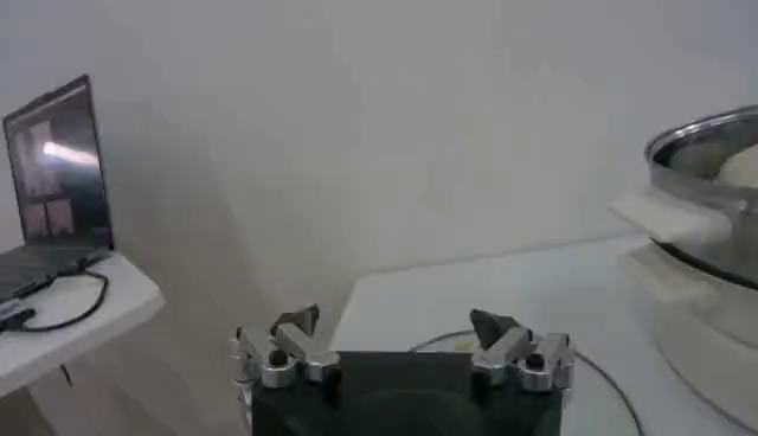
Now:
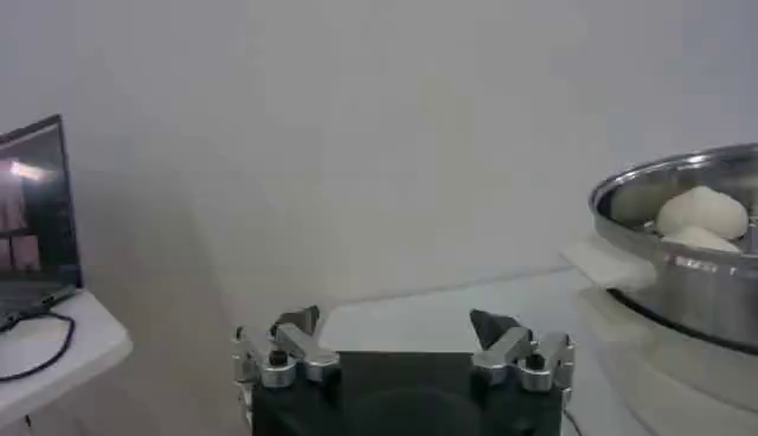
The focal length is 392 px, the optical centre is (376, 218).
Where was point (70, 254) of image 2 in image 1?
[102, 216]
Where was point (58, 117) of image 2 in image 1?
[86, 78]
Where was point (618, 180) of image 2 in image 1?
[678, 133]
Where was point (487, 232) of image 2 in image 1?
[521, 198]
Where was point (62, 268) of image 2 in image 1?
[94, 230]
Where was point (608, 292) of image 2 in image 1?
[663, 249]
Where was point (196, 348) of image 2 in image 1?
[224, 315]
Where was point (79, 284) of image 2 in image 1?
[112, 246]
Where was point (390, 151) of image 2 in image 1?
[420, 112]
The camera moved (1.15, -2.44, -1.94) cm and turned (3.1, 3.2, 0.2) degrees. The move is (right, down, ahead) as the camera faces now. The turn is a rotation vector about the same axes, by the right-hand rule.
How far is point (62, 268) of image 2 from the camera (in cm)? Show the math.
Same point in image 1: (94, 230)
Lens distortion: small
With the camera's turn undone = (94, 230) rotated by (-3.1, -3.2, -0.2) degrees = (58, 253)
Disparity in y = 253 - 268 = -15 px
Pixels from centre = 253 - 218 = 35 px
Depth = (focal length · move down - pixels from centre · move ahead) / disparity = (392 · (-2.44) - 35 · (-1.94)) / (-15) = (-956.48 - (-67.9)) / (-15) = -888.58 / (-15) = 59.2 cm
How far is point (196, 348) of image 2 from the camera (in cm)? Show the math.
Same point in image 1: (224, 315)
Lens distortion: small
With the camera's turn undone = (224, 315) rotated by (-3.1, -3.2, -0.2) degrees = (196, 341)
Disparity in y = 341 - 348 = -7 px, too small to triangulate
Depth by eye ≈ 88.9 cm
